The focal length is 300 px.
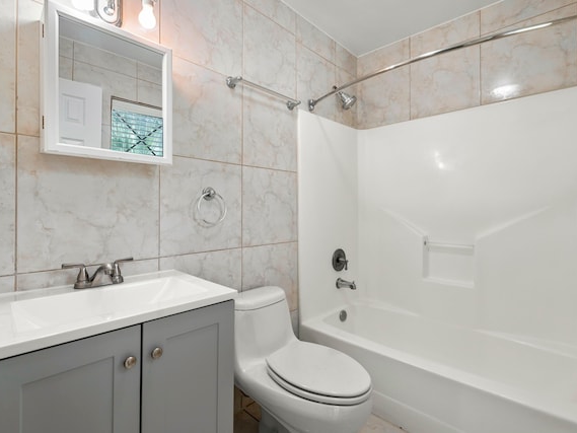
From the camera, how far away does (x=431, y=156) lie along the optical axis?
84.1 inches

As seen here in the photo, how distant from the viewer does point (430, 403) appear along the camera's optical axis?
147 centimetres

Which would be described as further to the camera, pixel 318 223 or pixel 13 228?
pixel 318 223

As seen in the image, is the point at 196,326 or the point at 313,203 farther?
the point at 313,203

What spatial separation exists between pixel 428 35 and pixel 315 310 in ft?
6.95

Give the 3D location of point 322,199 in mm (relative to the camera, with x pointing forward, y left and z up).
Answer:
(2166, -248, 123)

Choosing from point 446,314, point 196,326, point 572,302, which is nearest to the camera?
point 196,326

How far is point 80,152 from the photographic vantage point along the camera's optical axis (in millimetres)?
1081

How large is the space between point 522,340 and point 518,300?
0.23 meters

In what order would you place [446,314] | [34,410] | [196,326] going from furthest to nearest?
[446,314]
[196,326]
[34,410]

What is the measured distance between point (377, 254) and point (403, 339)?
25.1 inches

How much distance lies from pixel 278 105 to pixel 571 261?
6.17 feet

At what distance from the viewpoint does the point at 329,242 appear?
221 centimetres

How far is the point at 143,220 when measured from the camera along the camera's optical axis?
132cm

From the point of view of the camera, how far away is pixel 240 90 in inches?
66.3

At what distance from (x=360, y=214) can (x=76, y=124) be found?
1.97m

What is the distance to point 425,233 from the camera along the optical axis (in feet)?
7.10

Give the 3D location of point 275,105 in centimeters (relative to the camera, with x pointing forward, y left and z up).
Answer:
(187, 8, 68)

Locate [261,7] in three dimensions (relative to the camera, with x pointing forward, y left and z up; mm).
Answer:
(1793, 159, 1229)

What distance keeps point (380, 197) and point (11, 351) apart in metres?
2.22

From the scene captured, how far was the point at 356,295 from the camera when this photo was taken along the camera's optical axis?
243 cm

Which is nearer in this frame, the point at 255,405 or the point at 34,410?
the point at 34,410

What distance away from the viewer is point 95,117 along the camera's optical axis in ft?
3.79
